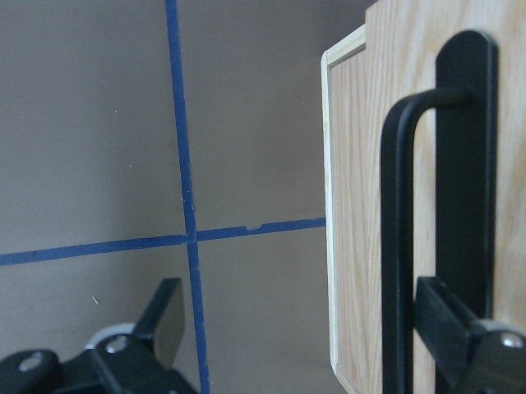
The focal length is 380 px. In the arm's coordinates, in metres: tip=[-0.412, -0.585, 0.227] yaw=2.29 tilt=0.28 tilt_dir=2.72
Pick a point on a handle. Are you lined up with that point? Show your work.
Handle: at (394, 245)
Where the gripper would land: (231, 217)
Error right in the picture ≈ 0.030 m
Error up in the picture ≈ 0.022 m (as if seen from straight overhead; perspective puts the point's pixel below the landing spot)
Picture right, in the arm's axes = (cos(yaw), sin(yaw)) = (cos(2.29), sin(2.29)) = (-0.659, 0.752)
Picture up, in the arm's axes = (-sin(yaw), cos(yaw)) = (-0.752, -0.659)
Move = error right × picture right + error up × picture up = 0.030 × (-0.659, 0.752) + 0.022 × (-0.752, -0.659) = (-0.036, 0.008) m
New position = tip + move = (-0.412, -0.585) + (-0.036, 0.008) = (-0.448, -0.577) m
Length of the move = √((-0.036)² + 0.008²) = 0.037 m
Lined up (within 0.02 m)? 0.037 ≥ 0.02, so no
